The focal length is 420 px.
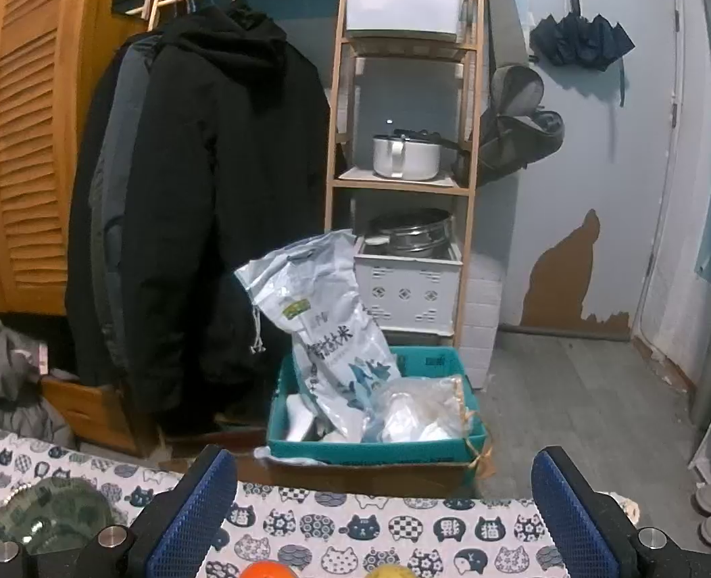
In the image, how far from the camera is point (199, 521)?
81 mm

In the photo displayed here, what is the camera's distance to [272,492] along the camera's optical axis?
0.470m

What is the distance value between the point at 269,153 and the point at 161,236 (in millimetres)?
269

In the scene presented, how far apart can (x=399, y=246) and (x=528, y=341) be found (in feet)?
3.311

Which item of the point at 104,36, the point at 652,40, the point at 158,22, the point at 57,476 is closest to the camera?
the point at 57,476

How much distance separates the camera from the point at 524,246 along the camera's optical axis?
5.224 feet

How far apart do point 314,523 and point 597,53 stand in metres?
1.610

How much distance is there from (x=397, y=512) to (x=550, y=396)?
1.054 metres

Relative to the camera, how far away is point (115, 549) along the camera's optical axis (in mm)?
62

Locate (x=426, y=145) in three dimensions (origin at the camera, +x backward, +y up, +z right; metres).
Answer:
(-0.824, 0.302, 0.142)

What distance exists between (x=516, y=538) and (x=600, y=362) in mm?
1364

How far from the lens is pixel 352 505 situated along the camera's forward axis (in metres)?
0.457

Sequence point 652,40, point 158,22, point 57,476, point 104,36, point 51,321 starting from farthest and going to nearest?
point 652,40
point 51,321
point 158,22
point 104,36
point 57,476

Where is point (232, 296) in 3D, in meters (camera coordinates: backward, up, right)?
(-0.731, -0.010, -0.222)

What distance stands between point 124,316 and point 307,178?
17.96 inches

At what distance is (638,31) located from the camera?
46.25 inches

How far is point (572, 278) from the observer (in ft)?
5.276

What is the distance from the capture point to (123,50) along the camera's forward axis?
0.654 m

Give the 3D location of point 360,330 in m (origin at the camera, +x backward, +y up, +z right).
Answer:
(-0.772, -0.077, 0.009)

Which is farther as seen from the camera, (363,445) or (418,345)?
(418,345)

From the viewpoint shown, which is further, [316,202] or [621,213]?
[621,213]

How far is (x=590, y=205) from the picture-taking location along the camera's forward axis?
58.67 inches

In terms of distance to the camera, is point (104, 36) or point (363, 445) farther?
point (104, 36)
